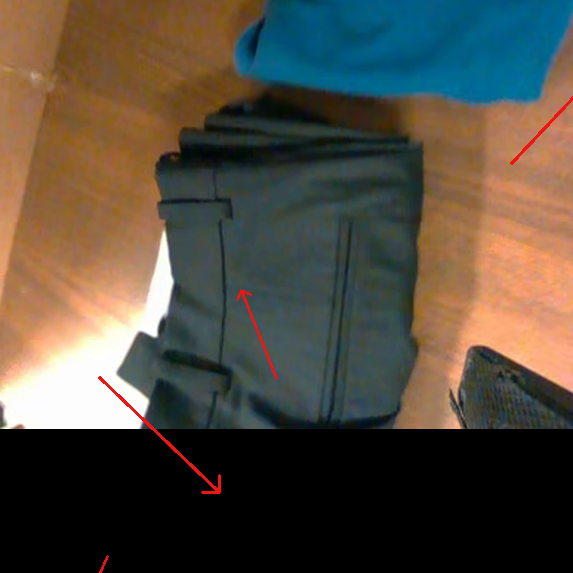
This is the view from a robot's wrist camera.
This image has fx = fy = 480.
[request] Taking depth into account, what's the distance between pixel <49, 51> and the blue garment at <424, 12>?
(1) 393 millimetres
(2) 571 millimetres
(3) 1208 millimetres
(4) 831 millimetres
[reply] 1
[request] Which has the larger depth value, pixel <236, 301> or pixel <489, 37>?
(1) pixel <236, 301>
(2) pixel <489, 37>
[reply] 1
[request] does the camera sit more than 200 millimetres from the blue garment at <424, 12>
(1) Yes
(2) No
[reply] 1
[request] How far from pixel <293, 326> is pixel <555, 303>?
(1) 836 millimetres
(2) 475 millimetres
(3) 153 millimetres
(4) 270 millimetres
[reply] 3
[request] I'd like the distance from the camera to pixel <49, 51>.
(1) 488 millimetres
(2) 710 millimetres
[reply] 1
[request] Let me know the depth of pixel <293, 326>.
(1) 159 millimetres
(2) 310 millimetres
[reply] 2
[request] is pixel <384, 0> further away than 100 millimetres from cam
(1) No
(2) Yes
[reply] 2
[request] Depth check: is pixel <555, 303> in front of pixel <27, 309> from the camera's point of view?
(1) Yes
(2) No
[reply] 1
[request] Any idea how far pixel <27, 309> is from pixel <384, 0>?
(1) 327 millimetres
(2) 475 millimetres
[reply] 2
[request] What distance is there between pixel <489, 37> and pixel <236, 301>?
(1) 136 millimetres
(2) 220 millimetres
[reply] 2
